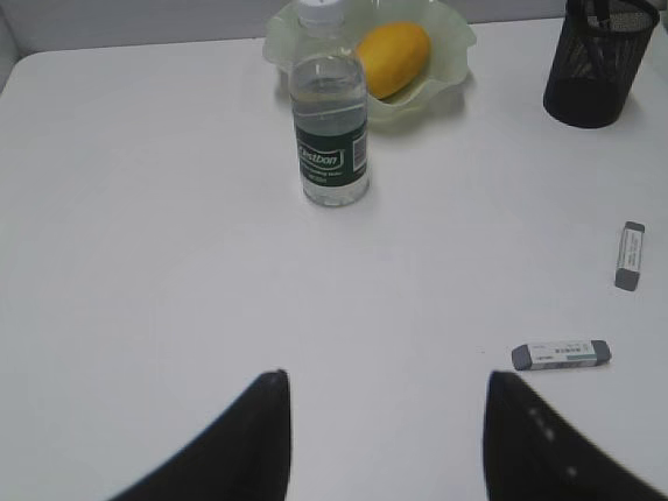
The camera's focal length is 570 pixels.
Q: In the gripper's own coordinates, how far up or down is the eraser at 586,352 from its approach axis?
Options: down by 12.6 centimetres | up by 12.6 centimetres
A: down by 12.6 centimetres
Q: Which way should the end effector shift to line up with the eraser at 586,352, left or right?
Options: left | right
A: right
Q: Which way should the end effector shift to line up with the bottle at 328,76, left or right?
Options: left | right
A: left
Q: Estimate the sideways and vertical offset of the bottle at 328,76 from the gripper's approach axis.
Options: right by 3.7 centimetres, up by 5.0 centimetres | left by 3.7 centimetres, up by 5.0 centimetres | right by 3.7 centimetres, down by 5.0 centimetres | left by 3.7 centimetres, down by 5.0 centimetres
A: left by 3.7 centimetres, up by 5.0 centimetres
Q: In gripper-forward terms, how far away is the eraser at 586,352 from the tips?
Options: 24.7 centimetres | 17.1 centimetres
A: 24.7 centimetres
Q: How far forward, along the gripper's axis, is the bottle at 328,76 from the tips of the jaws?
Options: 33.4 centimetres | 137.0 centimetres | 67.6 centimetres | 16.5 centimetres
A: 33.4 centimetres
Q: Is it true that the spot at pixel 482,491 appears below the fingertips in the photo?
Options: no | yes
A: yes
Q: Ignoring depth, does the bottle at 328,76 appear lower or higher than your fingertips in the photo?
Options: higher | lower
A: higher
